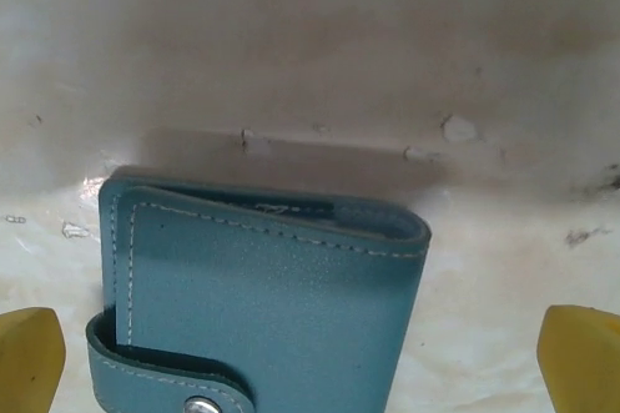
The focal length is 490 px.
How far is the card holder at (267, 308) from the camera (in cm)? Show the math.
Actual size ≈ 7.3 cm
Edges: (104, 301), (404, 338)
Size in pixels = √((404 − 104)² + (338 − 301)²) = 302 px
Distance from the camera = focal length × actual size / size in pixels = 490 × 7.3 / 302 = 11.8 cm
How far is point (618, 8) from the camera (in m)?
0.102
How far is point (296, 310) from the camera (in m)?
0.110
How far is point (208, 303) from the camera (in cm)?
11.2
